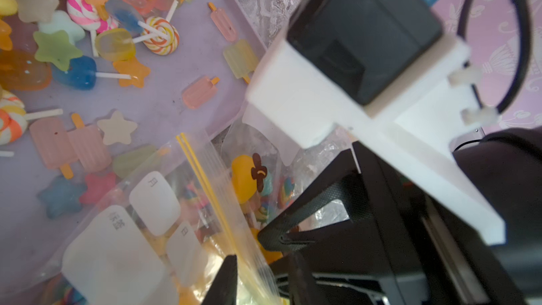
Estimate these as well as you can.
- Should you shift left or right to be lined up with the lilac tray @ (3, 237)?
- left
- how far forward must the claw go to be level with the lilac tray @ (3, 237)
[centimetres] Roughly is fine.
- approx. 2 cm
